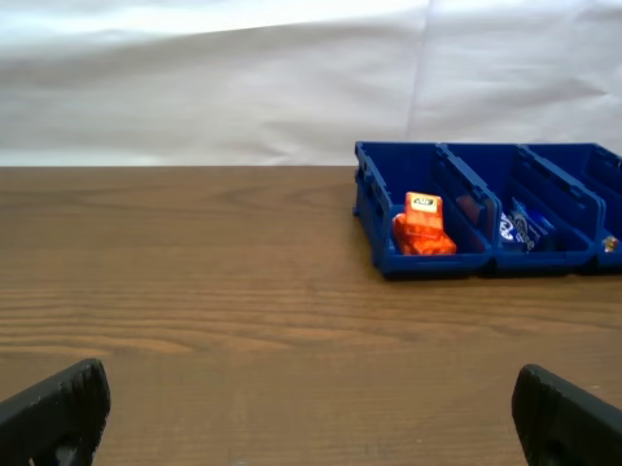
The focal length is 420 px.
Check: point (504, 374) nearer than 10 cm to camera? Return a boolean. False
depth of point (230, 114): Somewhere near 56.9 cm.
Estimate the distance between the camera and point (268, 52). Looks like 53.3 cm.
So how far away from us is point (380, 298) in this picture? Depth: 37.4 cm.
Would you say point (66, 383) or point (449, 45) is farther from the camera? I'd go with point (449, 45).
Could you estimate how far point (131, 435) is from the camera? Point (131, 435) sits about 25.1 cm away.
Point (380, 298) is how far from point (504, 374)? It's about 11.3 cm.
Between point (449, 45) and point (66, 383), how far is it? They're about 58.2 cm apart.
